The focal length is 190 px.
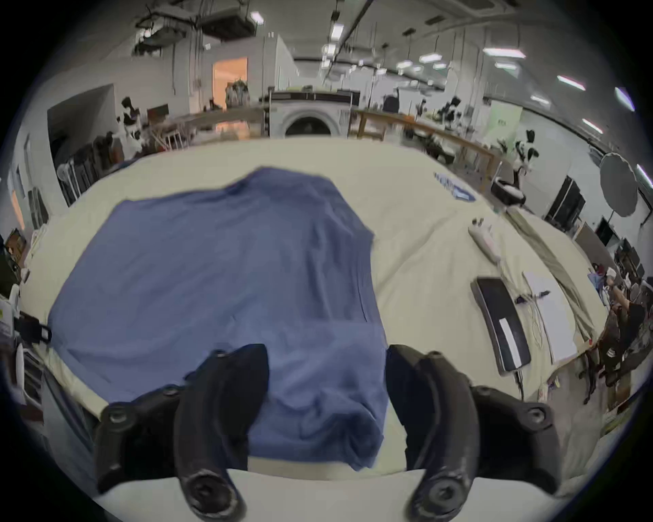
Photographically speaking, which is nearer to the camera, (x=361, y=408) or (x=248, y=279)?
(x=361, y=408)

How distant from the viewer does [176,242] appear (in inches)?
10.51

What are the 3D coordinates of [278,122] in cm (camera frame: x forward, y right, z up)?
(115.7, -35.5, 102.1)

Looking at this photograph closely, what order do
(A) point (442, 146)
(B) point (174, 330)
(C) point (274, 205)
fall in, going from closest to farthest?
(B) point (174, 330) → (C) point (274, 205) → (A) point (442, 146)

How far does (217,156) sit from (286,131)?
2.900 feet

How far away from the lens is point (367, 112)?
1.160 metres

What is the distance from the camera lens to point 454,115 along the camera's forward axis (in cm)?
254.6

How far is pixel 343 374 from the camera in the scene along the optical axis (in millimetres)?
156

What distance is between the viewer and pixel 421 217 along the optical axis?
368mm

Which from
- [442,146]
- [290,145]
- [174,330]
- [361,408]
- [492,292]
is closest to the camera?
[361,408]

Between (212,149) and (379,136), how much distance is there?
83.04 inches

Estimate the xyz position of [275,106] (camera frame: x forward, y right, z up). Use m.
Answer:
(1.061, -0.362, 1.106)

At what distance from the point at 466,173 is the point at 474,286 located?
180.18 inches

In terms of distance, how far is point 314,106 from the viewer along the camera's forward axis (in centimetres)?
109.0

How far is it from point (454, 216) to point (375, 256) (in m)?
0.287

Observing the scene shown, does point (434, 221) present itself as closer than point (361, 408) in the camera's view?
No

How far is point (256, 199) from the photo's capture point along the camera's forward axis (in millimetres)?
350

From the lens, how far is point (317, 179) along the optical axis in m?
0.392

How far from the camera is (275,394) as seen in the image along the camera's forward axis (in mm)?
141

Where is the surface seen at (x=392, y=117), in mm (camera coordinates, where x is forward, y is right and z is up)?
(1164, 510, 1109)

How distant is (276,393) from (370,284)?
158mm

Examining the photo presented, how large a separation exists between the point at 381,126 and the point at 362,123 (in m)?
1.150

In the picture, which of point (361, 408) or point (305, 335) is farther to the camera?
point (305, 335)
